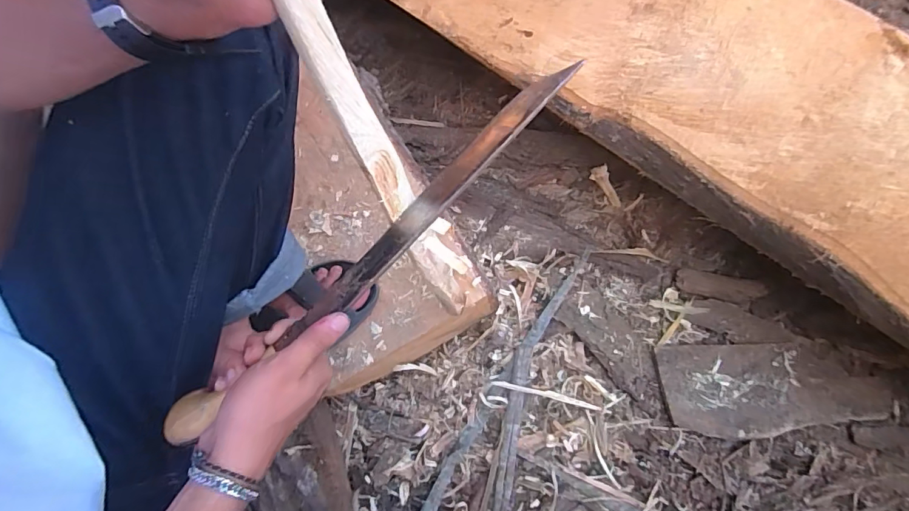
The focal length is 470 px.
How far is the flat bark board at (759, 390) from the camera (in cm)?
75.1
